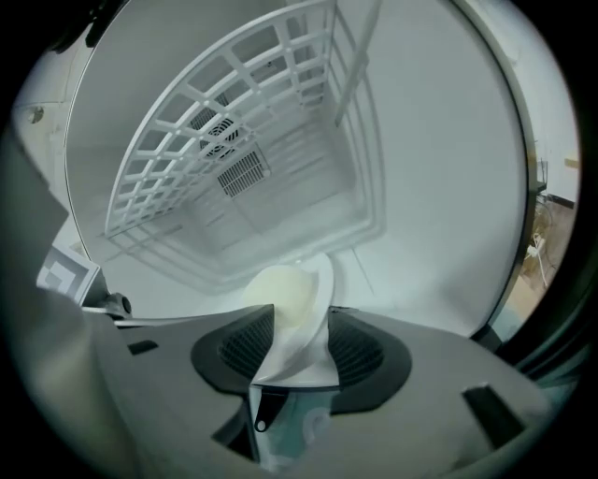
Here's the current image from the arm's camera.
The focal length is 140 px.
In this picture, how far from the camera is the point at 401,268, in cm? 12.4 cm
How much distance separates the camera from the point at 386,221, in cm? 16.0 cm
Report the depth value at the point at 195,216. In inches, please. 10.1 in
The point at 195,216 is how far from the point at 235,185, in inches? 4.8 in
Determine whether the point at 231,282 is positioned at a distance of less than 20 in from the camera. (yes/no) yes
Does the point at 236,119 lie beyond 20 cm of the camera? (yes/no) no
